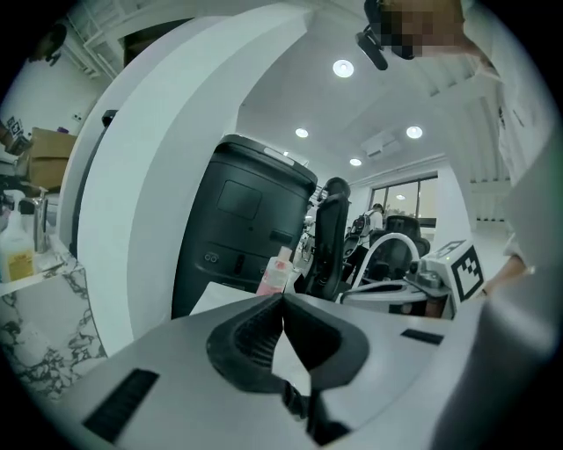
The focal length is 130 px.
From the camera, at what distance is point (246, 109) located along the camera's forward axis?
389.9 cm

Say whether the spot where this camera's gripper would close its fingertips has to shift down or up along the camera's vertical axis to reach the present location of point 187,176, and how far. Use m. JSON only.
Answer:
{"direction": "up", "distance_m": 0.190}

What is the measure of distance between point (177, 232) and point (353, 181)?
7.022 metres

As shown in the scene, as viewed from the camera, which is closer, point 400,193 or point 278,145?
point 400,193

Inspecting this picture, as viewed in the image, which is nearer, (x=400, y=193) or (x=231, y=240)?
(x=231, y=240)

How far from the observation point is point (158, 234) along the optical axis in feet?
0.821

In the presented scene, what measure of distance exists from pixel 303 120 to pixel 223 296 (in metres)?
5.437

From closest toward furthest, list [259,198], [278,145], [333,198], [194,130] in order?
[194,130], [259,198], [333,198], [278,145]

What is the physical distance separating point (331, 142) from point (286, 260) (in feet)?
18.431

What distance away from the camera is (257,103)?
11.821 ft

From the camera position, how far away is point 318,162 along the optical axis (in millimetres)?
5607

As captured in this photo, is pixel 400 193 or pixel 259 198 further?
pixel 400 193

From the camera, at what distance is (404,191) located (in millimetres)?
3960

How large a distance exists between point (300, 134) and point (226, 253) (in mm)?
5484

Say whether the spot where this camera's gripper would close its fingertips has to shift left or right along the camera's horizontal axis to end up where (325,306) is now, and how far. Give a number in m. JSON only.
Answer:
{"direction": "right", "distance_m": 0.020}

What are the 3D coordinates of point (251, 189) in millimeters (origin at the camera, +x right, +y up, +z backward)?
(-125, 149, -521)

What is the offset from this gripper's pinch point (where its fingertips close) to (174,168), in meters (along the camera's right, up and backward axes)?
(-0.249, 0.184, -0.127)

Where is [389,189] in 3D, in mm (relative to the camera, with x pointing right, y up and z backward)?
(4568, 1561, -4647)

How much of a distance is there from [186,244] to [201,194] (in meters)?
0.207

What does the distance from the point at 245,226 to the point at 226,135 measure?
1.211ft

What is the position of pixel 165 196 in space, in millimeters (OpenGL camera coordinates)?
(-263, 67, -241)

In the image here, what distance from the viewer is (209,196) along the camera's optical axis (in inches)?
18.73

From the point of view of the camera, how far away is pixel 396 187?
432.0cm

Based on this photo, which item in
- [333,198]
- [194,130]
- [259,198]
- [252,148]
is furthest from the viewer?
[333,198]

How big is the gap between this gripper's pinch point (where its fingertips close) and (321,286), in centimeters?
73.9

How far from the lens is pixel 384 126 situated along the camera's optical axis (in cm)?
301.1

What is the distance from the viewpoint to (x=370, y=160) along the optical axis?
4.484 m
